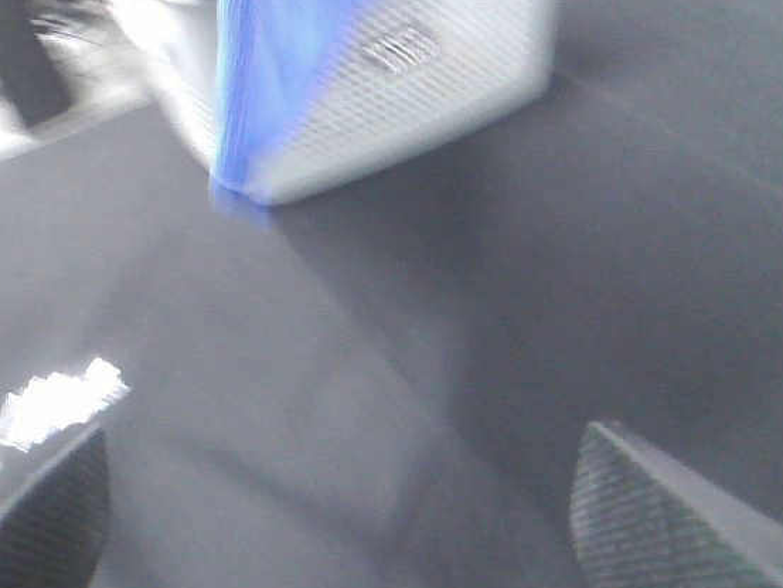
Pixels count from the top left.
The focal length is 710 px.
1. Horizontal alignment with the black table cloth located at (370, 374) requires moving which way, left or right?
right
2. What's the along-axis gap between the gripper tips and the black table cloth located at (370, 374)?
286 millimeters
